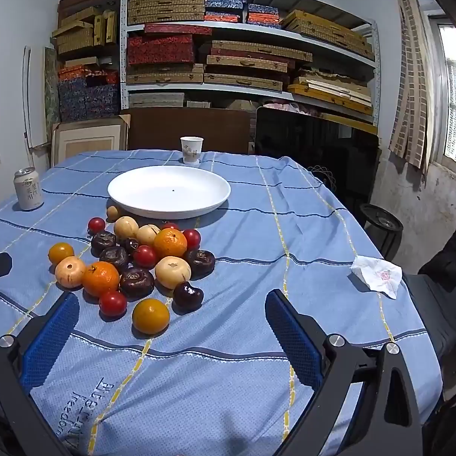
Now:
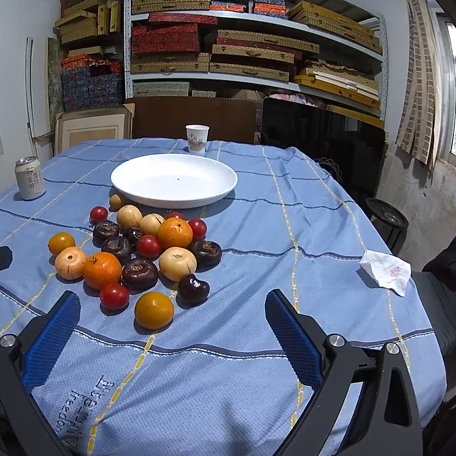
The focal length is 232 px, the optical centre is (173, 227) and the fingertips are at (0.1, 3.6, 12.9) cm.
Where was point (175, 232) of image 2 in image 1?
[170, 242]
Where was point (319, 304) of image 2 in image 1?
[311, 309]
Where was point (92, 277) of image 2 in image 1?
[91, 285]
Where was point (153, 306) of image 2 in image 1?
[150, 312]
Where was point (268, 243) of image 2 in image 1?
[260, 252]
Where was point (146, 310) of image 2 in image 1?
[143, 316]
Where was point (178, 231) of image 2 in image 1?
[173, 241]
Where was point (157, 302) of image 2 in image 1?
[153, 308]
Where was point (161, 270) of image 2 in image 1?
[157, 278]
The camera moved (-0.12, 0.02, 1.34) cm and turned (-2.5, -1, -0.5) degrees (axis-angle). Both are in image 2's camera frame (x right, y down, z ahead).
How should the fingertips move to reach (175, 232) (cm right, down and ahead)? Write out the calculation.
Same point in image 1: (170, 242)
Lens distortion: small
Without the rotation = (170, 242) rotated by (2.5, 1, 0.5) degrees = (174, 232)
Disparity in x = 174 - 175 = -1 px, too small to triangulate
Estimated depth ≈ 29.4 cm
Right of the camera = (x - centre x) * depth / focal length = (175 - 173) * 29.4 / 232 = 0.3 cm
Down from the camera = (y - centre y) * depth / focal length = (232 - 227) * 29.4 / 232 = 0.6 cm
From the fingertips = (right, down, depth) - fingertips = (0.3, 0.6, 29.4) - (0.1, 3.6, 12.9) = (0.2, -3.0, 16.5) cm
Is that point where the fingertips would close? no
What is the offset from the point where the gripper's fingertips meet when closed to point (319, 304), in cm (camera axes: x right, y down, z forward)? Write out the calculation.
Same point in image 1: (311, 309)
Lens distortion: too large to triangulate
Estimated depth ≈ 22.4 cm
Right of the camera ≈ 17.3 cm
Down from the camera ≈ 9.2 cm
From the fingertips = (right, down, depth) - fingertips = (17.3, 9.2, 22.4) - (0.1, 3.6, 12.9) = (17.2, 5.6, 9.5) cm
Is that point where the fingertips would close? no
